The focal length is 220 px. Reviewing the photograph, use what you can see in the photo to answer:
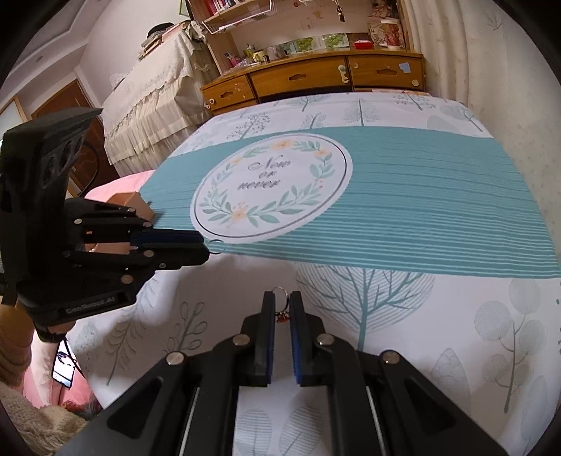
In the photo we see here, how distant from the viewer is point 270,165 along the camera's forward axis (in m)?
0.257

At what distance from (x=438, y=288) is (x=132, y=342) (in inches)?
10.47

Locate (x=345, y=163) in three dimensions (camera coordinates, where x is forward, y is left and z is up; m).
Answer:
(0.219, -0.071, 0.086)

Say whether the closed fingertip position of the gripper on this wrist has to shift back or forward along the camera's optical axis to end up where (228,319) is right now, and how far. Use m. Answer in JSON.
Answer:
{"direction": "forward", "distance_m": 0.020}

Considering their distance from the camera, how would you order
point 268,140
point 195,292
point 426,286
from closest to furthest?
point 426,286 < point 195,292 < point 268,140

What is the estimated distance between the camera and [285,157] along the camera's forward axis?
26.0cm

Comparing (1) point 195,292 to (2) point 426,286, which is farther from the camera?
(1) point 195,292

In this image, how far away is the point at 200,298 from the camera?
168 mm

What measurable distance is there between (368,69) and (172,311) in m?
1.044

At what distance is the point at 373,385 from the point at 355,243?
0.109 metres

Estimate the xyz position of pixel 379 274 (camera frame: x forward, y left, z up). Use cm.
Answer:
(13.5, -6.8, -2.3)

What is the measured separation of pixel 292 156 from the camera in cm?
25.7

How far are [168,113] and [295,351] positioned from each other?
1.501 metres

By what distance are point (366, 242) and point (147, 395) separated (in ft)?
0.528

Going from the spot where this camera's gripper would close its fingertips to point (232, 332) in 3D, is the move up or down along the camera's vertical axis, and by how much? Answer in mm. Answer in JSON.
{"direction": "down", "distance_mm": 29}

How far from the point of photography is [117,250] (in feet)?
0.760

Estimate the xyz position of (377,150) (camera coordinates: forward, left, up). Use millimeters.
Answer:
(219, -114, 108)

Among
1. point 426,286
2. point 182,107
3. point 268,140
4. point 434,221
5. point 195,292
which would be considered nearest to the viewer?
point 426,286

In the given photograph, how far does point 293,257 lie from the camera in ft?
0.544

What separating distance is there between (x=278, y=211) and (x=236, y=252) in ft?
0.182

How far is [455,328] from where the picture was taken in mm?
94

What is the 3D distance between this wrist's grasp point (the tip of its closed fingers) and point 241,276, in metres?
0.053

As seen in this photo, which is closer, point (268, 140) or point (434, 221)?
point (434, 221)

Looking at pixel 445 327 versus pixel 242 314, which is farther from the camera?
pixel 242 314

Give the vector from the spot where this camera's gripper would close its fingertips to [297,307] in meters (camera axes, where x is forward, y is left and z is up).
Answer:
(-0.025, -0.007, 0.003)

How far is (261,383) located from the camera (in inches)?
2.66

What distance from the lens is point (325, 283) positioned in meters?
0.144
